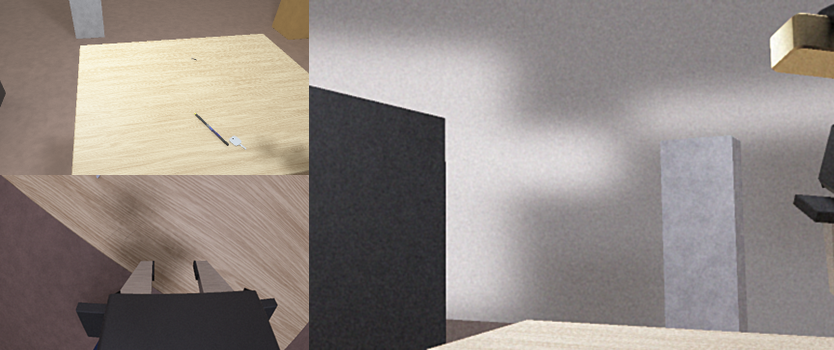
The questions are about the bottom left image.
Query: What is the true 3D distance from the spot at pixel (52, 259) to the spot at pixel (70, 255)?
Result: 13.0 cm
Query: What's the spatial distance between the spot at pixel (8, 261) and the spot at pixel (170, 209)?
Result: 130.6 cm
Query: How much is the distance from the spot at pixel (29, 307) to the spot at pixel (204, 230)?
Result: 134.4 cm
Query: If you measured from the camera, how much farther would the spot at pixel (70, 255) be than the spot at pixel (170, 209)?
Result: 80.4 cm
